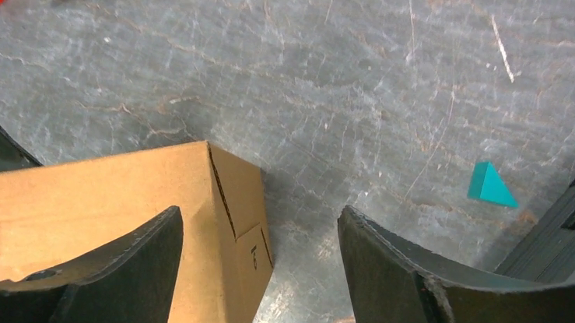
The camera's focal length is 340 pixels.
Relative to my fingers, the box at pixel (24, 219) is on my left.
Distance from the claw tips to the teal block is estimated at 0.255 m.
Along where the gripper points, the separation between its tips and the box is 0.011 m.
